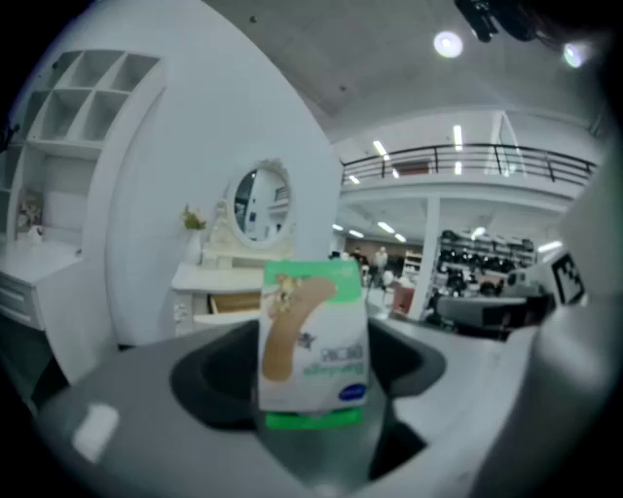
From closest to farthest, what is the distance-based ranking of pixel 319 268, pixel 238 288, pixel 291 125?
pixel 319 268 < pixel 238 288 < pixel 291 125

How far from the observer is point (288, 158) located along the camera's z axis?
1094 mm

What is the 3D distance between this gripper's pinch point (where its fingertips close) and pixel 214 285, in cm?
60.8

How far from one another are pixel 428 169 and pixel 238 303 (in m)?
3.745

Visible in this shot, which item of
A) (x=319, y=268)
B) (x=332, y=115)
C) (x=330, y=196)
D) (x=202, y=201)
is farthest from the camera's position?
(x=332, y=115)

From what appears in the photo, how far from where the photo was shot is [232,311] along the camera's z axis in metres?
0.639

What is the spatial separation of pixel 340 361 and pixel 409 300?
10.443 ft

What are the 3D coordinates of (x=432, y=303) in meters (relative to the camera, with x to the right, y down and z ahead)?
(2.122, 0.944, 2.065)

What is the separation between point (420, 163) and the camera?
8.016 ft

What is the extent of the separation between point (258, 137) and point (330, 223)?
1.053 m

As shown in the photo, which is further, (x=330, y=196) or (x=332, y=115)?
(x=332, y=115)

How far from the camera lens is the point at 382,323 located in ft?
0.248

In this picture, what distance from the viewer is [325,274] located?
3.79 inches

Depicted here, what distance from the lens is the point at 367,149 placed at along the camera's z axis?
4.407 meters

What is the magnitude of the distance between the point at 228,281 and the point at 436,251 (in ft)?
9.696

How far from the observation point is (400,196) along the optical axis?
263.5cm

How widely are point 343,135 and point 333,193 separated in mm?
3774

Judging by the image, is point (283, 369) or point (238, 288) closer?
point (283, 369)

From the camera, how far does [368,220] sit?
14.934 feet

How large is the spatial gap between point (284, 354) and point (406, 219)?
16.506 feet

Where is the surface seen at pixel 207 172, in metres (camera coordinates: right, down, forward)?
(-0.643, -0.483, 0.740)

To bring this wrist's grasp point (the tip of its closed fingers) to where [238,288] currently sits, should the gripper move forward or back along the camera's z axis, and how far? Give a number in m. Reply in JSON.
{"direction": "forward", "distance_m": 0.476}

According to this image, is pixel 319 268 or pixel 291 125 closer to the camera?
pixel 319 268

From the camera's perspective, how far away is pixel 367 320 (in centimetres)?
8.4

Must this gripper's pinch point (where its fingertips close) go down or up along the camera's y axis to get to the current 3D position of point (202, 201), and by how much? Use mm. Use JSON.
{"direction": "up", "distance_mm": 350}

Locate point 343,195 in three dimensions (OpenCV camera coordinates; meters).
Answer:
(0.850, -1.491, 3.770)

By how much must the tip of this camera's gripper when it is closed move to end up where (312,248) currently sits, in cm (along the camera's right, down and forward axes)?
(0.6, -7.0, 132.2)
